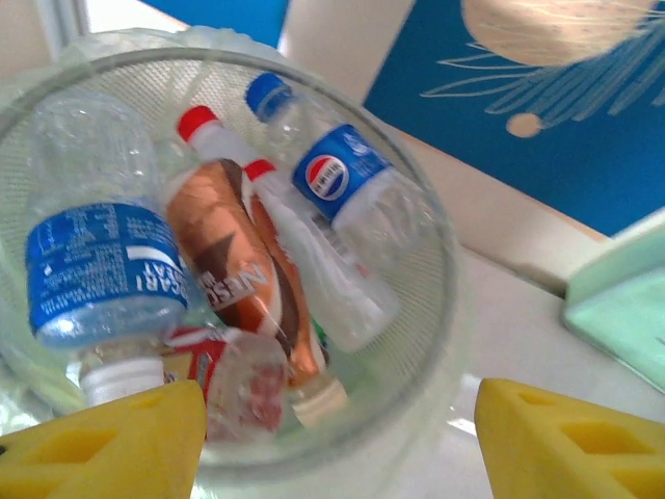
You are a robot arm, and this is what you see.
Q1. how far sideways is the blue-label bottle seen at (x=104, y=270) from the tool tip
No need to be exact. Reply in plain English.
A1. The TCP must translate sideways to align with the blue-label bottle seen at (x=104, y=270), by 9 centimeters to the left.

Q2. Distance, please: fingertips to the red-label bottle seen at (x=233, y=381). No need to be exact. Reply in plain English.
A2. The red-label bottle seen at (x=233, y=381) sits 11 centimeters from the gripper's fingertips.

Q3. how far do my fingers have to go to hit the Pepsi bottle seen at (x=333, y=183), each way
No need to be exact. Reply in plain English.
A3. The fingertips will meet the Pepsi bottle seen at (x=333, y=183) after a gripper-frame move of 0 centimeters to the left, 0 centimeters up and 17 centimeters forward.

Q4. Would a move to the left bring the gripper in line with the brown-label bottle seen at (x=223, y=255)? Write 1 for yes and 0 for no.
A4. 1

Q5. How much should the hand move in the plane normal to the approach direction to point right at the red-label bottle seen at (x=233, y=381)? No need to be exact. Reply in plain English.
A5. The alignment correction needed for the red-label bottle seen at (x=233, y=381) in gripper coordinates is 5 centimeters to the left and 6 centimeters down.

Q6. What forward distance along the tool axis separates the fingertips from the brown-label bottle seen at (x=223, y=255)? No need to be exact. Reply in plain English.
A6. The approach depth from the fingertips to the brown-label bottle seen at (x=223, y=255) is about 12 centimeters.

